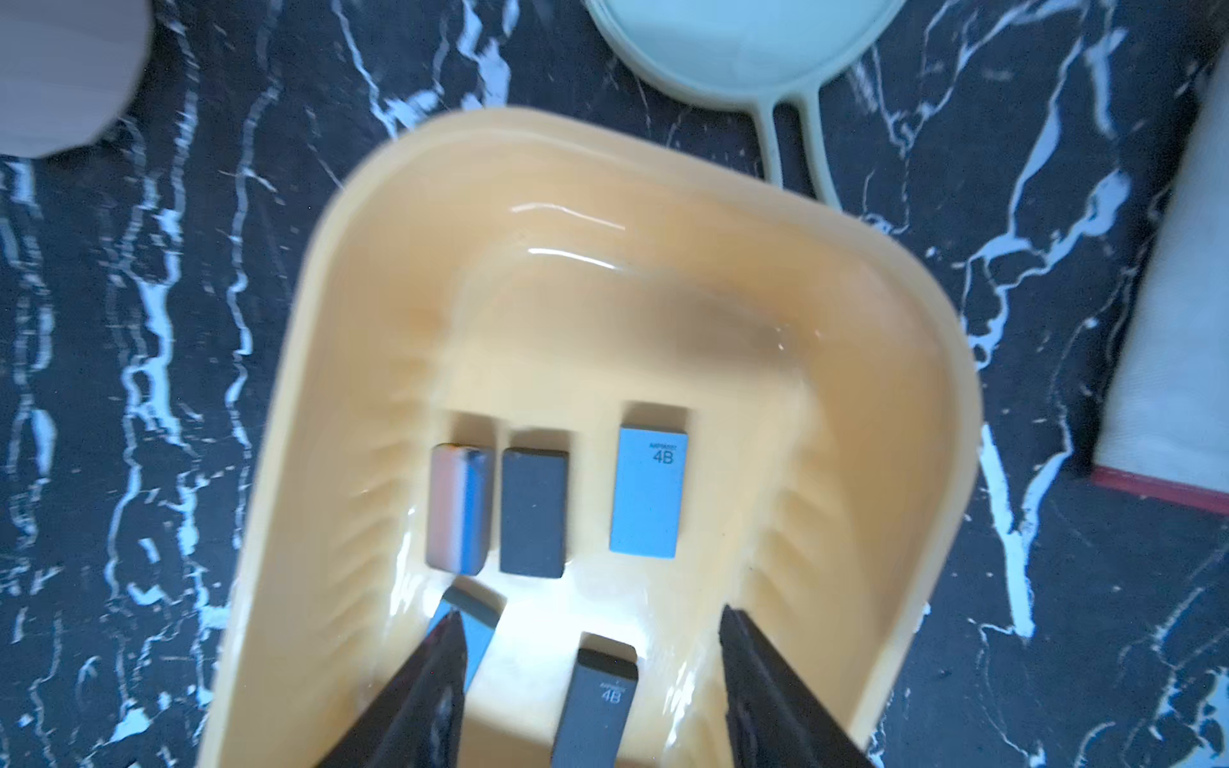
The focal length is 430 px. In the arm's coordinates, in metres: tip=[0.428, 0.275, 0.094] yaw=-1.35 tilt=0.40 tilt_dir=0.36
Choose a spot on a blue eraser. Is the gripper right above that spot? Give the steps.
Blue eraser: pixel (650, 452)
Going straight down, the gripper lands at: (609, 522)
Offset right in the picture ~ 0.014 m
Offset up in the picture ~ 0.025 m
Picture right, in the arm's axes = (cos(yaw), sin(yaw)) = (cos(-1.35), sin(-1.35)) = (0.219, -0.976)
Picture up, in the arm's axes = (-sin(yaw), cos(yaw)) = (0.976, 0.219)
Move = offset right * picture right + offset up * picture up = 0.014 * (0.219, -0.976) + 0.025 * (0.976, 0.219) = (0.027, -0.008) m
Goal = tip + move = (0.428, 0.275) + (0.027, -0.008) = (0.455, 0.267) m
Distance to move = sqrt(0.027**2 + (-0.008)**2) = 0.028 m
Lined up (within 0.02 m)? 0.028 >= 0.02, so no
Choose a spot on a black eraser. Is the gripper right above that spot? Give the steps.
Black eraser: pixel (535, 470)
Going straight down, the gripper lands at: (609, 522)
Offset right in the picture ~ -0.028 m
Offset up in the picture ~ 0.018 m
Picture right, in the arm's axes = (cos(yaw), sin(yaw)) = (cos(-1.35), sin(-1.35)) = (0.219, -0.976)
Picture up, in the arm's axes = (-sin(yaw), cos(yaw)) = (0.976, 0.219)
Move = offset right * picture right + offset up * picture up = -0.028 * (0.219, -0.976) + 0.018 * (0.976, 0.219) = (0.011, 0.031) m
Goal = tip + move = (0.428, 0.275) + (0.011, 0.031) = (0.439, 0.306) m
Distance to move = sqrt(0.011**2 + 0.031**2) = 0.033 m
Lined up (within 0.02 m)? 0.033 >= 0.02, so no
